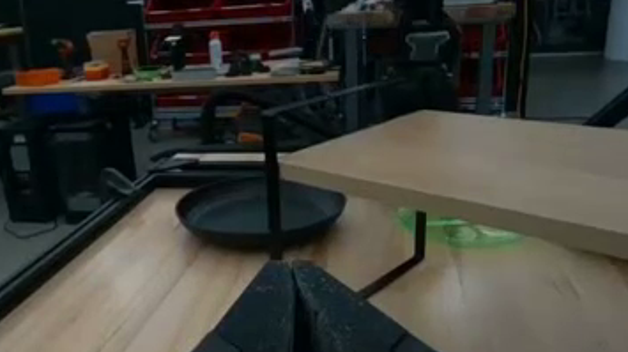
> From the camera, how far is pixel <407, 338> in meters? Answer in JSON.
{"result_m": 0.074}
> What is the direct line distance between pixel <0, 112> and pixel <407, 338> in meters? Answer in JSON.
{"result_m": 4.046}
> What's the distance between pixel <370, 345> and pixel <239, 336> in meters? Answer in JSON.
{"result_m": 0.016}
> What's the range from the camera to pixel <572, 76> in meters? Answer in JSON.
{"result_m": 4.607}
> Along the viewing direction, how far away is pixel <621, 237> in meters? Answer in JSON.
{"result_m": 0.260}
